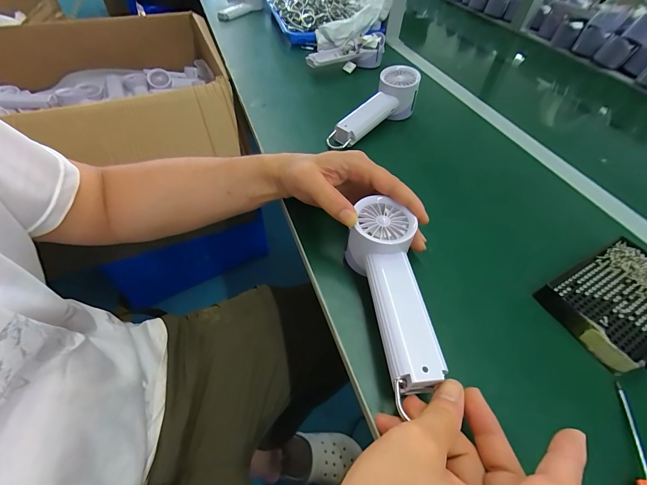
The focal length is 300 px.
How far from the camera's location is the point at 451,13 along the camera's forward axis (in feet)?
3.153

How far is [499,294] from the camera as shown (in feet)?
1.026

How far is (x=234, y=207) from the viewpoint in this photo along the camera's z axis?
0.357m

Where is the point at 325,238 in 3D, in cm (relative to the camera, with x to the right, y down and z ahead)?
(0.3, -0.5, 33.9)

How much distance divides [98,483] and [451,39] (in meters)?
1.409

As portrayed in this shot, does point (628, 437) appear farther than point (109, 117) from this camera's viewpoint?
No

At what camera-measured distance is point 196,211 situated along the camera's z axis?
35.7cm

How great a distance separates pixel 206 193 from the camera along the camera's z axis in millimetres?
348

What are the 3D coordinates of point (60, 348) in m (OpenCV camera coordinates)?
(-0.245, 0.099, 0.276)

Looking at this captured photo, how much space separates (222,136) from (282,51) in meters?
0.286

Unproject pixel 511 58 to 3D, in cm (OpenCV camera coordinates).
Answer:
(55.2, -54.1, 86.9)

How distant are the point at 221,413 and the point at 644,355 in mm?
434

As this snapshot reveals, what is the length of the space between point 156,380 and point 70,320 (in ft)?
0.374

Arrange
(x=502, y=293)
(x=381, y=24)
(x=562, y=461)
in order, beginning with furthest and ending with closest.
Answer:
(x=381, y=24)
(x=502, y=293)
(x=562, y=461)

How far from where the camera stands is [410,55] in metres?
0.717

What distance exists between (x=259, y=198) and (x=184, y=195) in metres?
0.088

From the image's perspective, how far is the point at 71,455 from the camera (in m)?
0.233

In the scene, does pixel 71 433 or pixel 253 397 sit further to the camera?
pixel 253 397

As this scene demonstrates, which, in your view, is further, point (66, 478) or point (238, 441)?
point (238, 441)

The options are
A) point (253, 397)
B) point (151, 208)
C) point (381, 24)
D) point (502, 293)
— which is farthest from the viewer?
point (381, 24)

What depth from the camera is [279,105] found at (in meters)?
0.537

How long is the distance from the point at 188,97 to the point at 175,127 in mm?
61

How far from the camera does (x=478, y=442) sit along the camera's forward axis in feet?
0.647
